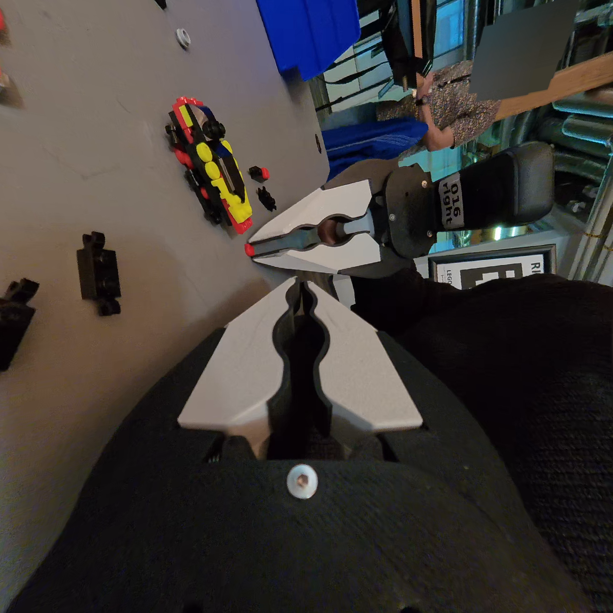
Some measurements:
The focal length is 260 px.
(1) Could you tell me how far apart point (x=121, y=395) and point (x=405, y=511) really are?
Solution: They're about 92 mm apart.
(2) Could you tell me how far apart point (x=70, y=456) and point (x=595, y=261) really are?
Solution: They're about 3407 mm apart.
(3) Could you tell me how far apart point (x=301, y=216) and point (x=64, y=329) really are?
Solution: They're about 144 mm apart.
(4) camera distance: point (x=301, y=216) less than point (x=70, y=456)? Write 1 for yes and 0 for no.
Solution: 0
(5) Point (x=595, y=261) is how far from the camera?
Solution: It's roughly 2245 mm from the lens.
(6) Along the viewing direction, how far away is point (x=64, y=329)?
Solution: The camera is 77 mm from point (x=64, y=329).
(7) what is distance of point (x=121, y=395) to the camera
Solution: 88 mm.
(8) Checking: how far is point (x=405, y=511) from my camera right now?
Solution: 46 mm or so.
